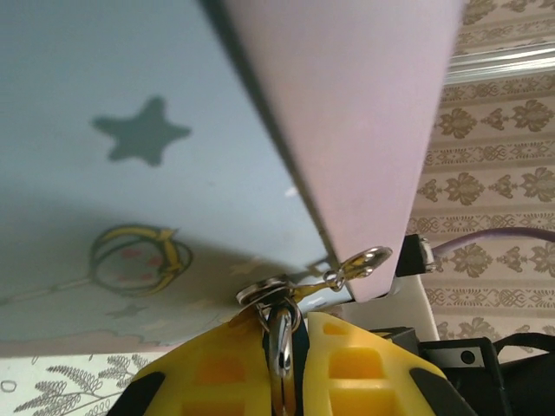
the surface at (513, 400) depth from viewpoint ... 18.3 cm
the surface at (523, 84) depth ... 68.2 cm
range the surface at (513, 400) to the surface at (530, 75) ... 73.2 cm
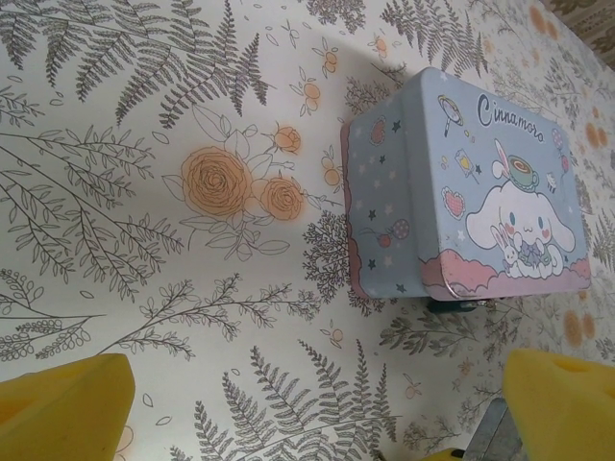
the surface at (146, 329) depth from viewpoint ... 17.3 cm
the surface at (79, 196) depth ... 16.8 cm
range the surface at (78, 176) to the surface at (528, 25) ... 55.6 cm
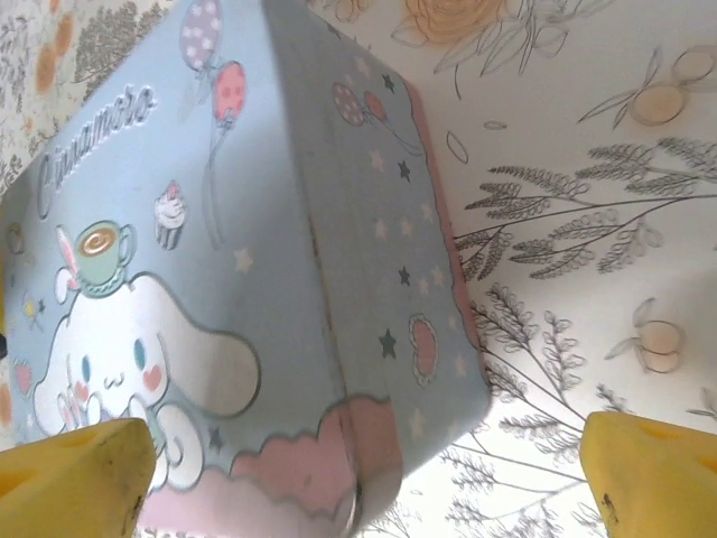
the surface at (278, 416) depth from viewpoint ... 8.6 cm
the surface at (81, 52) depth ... 31.6 cm
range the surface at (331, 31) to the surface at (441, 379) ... 9.4 cm
